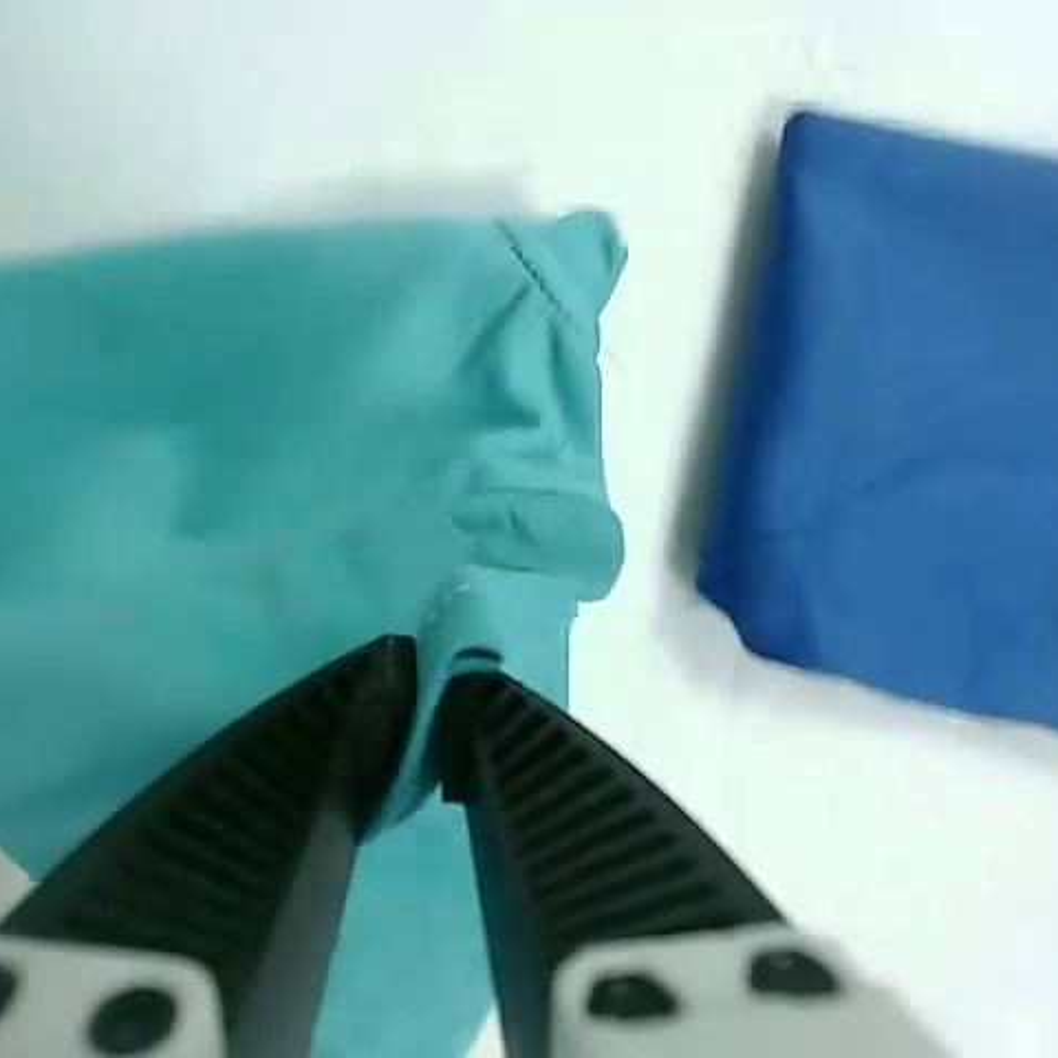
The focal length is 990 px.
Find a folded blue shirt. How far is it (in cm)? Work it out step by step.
Pixel: (937, 422)
Endpoints: (907, 696), (1008, 150)
Apparent size = √((1008 - 907)² + (696 - 150)²) = 555 px
Actual size ≈ 13.7 cm
Depth = focal length × actual size / apparent size = 990 × 13.7 / 555 = 24.4 cm
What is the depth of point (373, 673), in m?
0.125
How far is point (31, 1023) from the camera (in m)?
0.068
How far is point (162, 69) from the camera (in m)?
0.253
